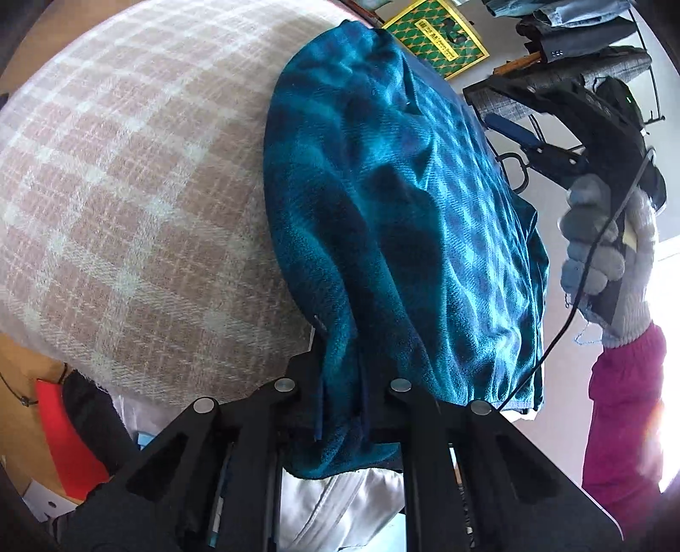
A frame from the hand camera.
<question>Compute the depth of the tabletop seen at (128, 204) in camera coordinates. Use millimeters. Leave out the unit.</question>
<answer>90</answer>
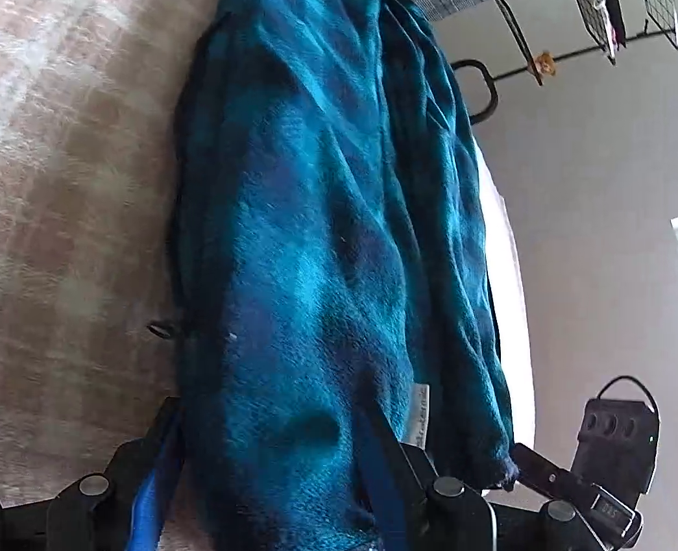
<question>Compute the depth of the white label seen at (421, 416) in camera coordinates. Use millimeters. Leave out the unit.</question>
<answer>158</answer>
